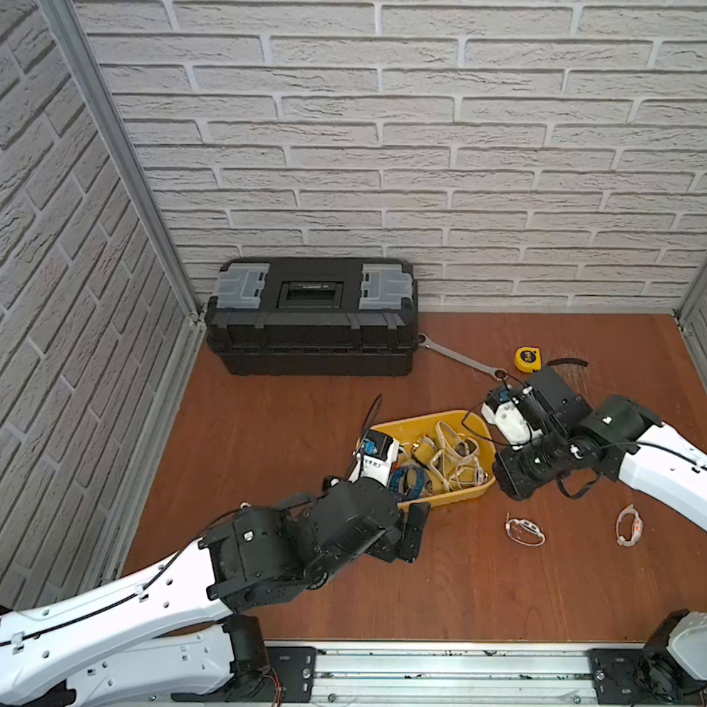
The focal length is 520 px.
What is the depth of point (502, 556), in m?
0.87
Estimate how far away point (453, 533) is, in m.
0.90
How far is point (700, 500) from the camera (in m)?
0.48
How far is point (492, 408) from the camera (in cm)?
73.5
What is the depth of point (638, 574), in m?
0.86
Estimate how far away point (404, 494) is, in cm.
91.9
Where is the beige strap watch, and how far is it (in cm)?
(458, 455), 95.4 cm
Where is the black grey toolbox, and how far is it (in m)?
(286, 316), 0.978 m
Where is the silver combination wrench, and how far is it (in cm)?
(425, 341), 116.2 cm
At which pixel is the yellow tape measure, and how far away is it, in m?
(527, 358), 1.110 m
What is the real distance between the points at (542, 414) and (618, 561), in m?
0.41
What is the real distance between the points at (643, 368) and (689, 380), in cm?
9.6
